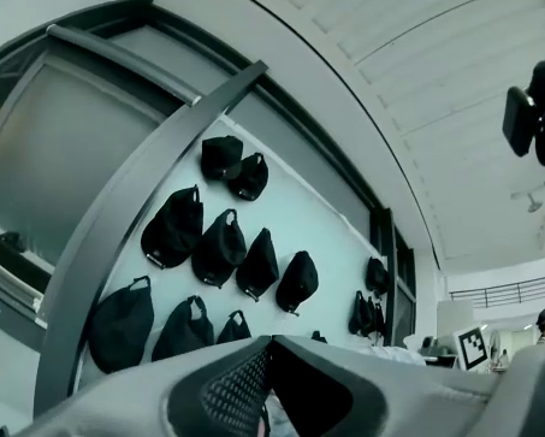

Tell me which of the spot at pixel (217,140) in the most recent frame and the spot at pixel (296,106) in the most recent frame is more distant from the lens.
spot at pixel (296,106) in the most recent frame
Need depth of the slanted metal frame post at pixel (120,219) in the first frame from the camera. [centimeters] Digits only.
34.6
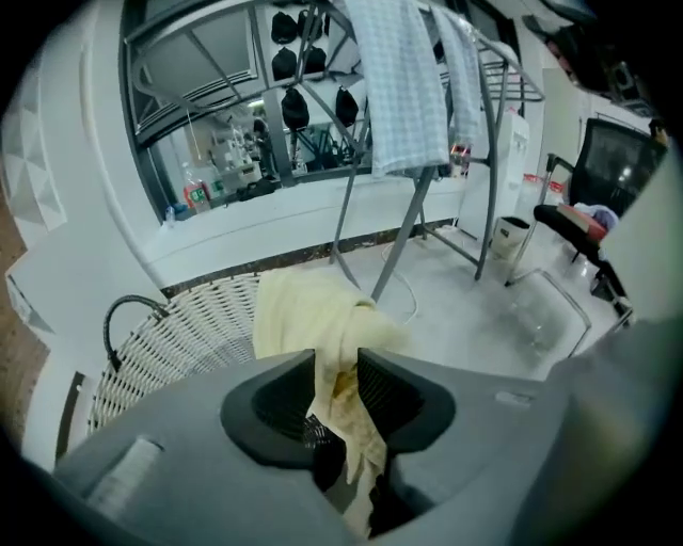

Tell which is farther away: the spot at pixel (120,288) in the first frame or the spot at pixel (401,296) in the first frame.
spot at pixel (401,296) in the first frame
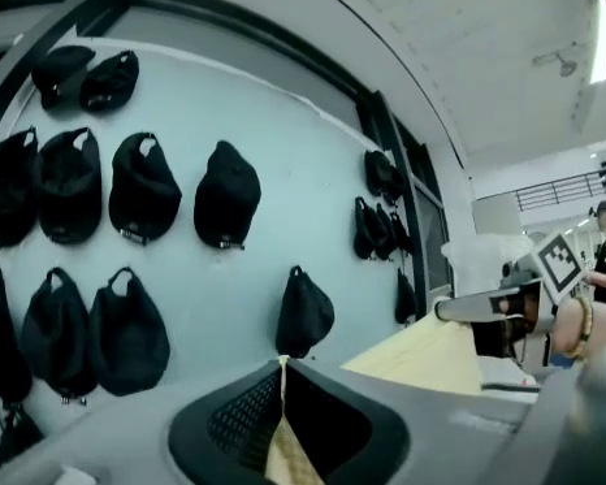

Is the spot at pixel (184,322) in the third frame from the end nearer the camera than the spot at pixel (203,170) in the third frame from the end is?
yes
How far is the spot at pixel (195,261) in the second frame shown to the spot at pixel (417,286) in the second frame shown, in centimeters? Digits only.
120.4
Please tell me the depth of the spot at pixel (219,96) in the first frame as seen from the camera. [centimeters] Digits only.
67.1
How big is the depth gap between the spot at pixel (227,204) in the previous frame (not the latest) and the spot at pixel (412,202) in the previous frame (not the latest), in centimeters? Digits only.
52.5
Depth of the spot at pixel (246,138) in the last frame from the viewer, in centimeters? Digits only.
56.4
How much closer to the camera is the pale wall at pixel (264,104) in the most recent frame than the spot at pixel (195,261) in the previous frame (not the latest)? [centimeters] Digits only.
11.4
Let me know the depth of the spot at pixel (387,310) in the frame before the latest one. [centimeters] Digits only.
63.1
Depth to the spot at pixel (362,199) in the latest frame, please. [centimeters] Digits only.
86.9
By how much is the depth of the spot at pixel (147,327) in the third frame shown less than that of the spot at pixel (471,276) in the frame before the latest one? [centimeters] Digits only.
43.3
